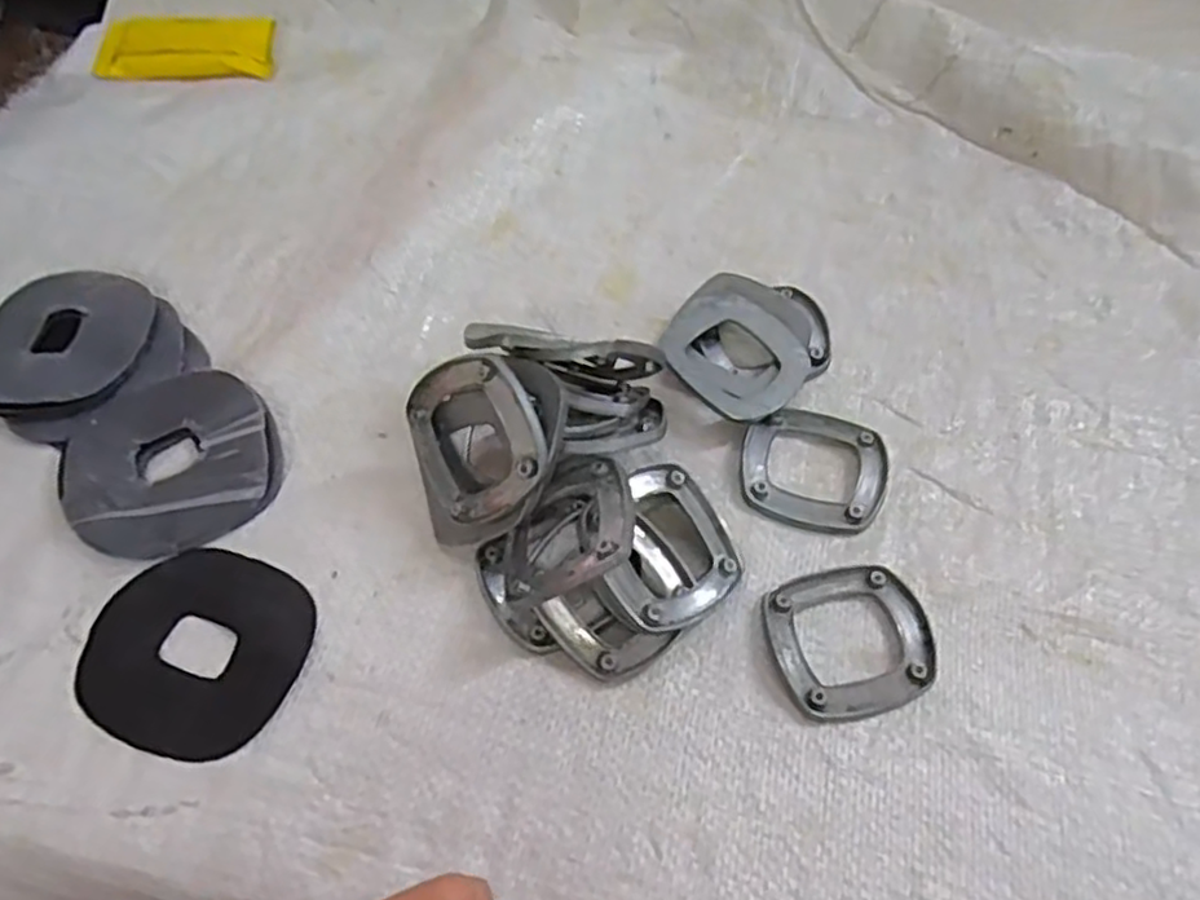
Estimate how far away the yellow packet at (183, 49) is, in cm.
49.6
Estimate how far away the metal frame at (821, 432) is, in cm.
36.5
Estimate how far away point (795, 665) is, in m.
0.321
